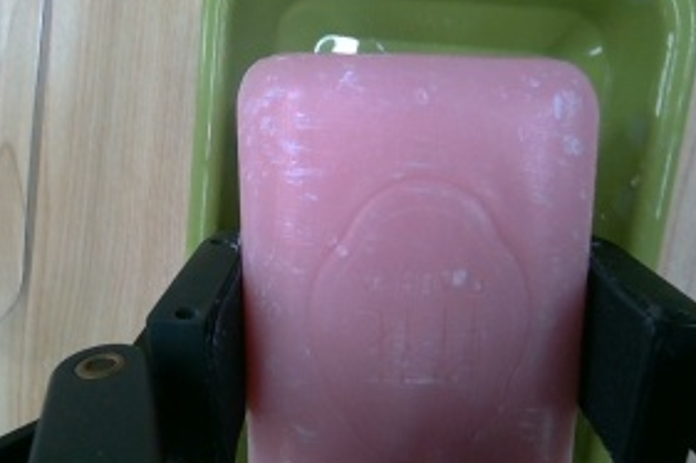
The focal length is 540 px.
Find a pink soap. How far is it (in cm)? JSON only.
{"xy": [417, 298], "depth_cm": 7.2}
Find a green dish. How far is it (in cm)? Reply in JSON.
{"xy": [667, 50], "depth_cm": 9.5}
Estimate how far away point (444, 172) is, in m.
0.07
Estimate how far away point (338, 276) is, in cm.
7.2
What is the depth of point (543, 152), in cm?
7.0
